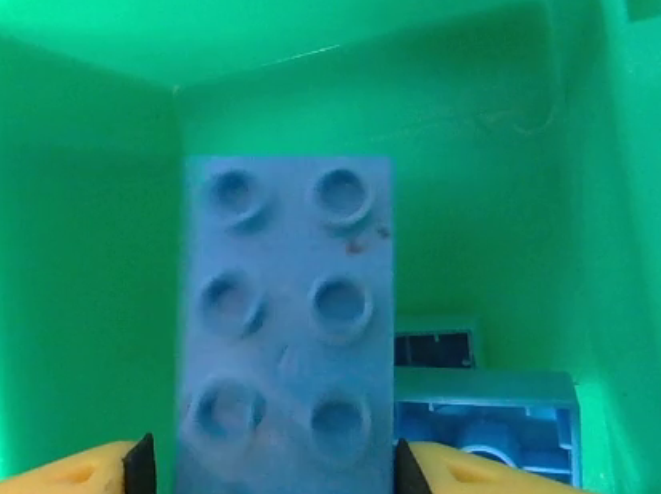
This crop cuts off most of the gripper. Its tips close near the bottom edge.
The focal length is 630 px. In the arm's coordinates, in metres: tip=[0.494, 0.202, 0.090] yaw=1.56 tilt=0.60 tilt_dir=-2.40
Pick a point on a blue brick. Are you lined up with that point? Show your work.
Blue brick: pixel (284, 328)
Spot straight below the gripper: (273, 474)
Gap right in the image ≈ 0.003 m
Gap up in the image ≈ 0.023 m
Image right, in the arm's axes = (cos(yaw), sin(yaw)) = (cos(1.56), sin(1.56)) = (0.011, 1.000)
Image up, in the arm's axes = (-sin(yaw), cos(yaw)) = (-1.000, 0.011)
Move = gap right × image right + gap up × image up = 0.003 × (0.011, 1.000) + 0.023 × (-1.000, 0.011) = (-0.023, 0.003) m
Target = tip + move = (0.494, 0.202) + (-0.023, 0.003) = (0.471, 0.205) m
Distance to move = √((-0.023)² + 0.003²) = 0.023 m
Lined up (within 0.02 m)? 0.023 ≥ 0.02, so no
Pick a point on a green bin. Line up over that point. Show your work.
Green bin: pixel (31, 167)
Spot straight below the gripper: (273, 474)
Gap right in the image ≈ -0.058 m
Gap up in the image ≈ 0.049 m
Image right, in the arm's axes = (cos(yaw), sin(yaw)) = (cos(1.56), sin(1.56)) = (0.011, 1.000)
Image up, in the arm's axes = (-sin(yaw), cos(yaw)) = (-1.000, 0.011)
Move = gap right × image right + gap up × image up = -0.058 × (0.011, 1.000) + 0.049 × (-1.000, 0.011) = (-0.050, -0.057) m
Target = tip + move = (0.494, 0.202) + (-0.050, -0.057) = (0.444, 0.145) m
Distance to move = √((-0.050)² + (-0.057)²) = 0.076 m
Already lined up (within 0.02 m)? 0.076 ≥ 0.02, so no
